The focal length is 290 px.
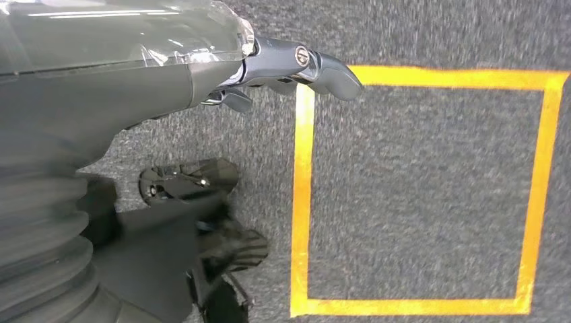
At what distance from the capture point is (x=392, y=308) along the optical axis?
16.47 inches

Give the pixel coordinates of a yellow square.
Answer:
[299,201]
